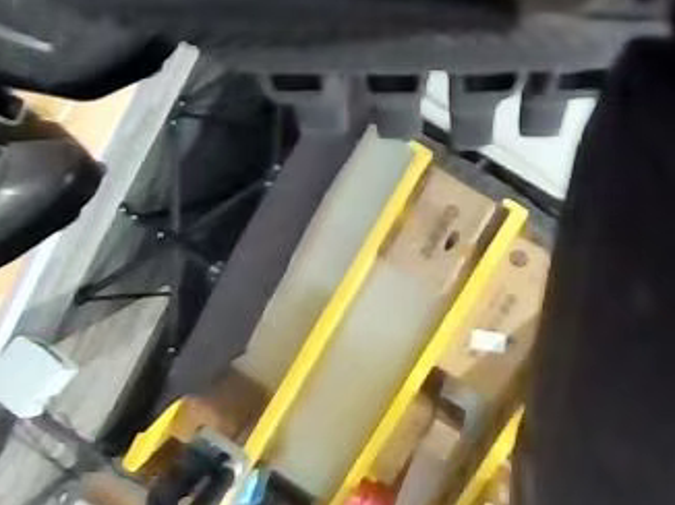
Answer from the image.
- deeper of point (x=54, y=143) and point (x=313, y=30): Point (x=54, y=143).
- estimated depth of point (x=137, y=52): 49.3 cm.
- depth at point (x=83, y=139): 52.6 cm.
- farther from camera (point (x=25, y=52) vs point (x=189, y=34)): Point (x=25, y=52).
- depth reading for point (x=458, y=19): 6.0 cm.
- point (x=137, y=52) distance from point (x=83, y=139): 8.5 cm.
